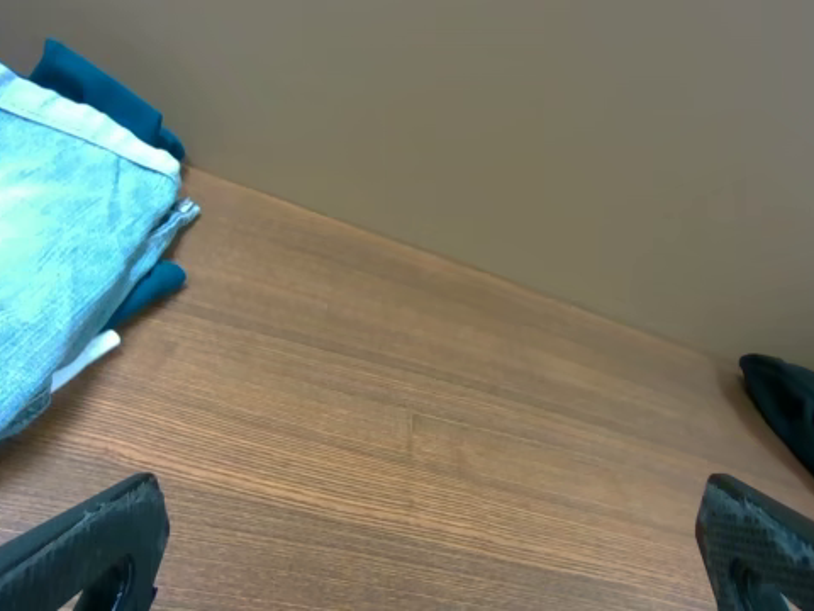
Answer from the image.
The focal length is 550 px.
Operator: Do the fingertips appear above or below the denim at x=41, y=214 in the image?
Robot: below
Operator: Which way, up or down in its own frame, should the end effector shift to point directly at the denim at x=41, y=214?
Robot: down
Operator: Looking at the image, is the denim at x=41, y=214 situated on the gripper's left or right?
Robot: left
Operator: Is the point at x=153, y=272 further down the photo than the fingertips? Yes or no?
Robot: no
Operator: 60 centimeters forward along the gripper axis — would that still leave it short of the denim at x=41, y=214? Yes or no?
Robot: no
